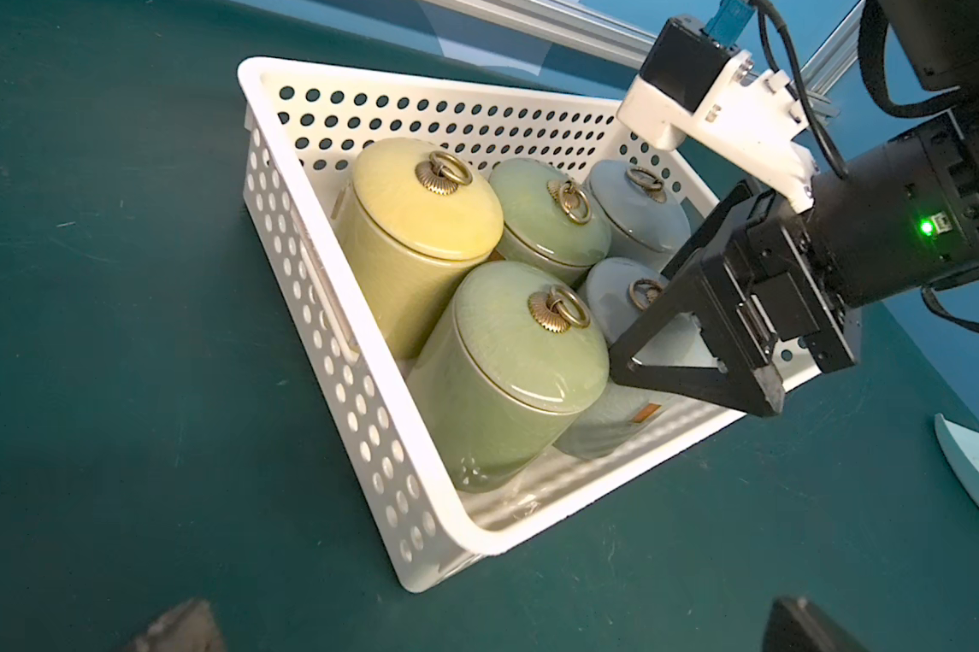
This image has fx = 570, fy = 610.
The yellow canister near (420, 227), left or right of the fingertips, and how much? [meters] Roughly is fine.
Left: 0.03m
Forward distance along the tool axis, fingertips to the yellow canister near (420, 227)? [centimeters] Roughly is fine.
18cm
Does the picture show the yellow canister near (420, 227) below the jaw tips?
No
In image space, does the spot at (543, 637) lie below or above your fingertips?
Below
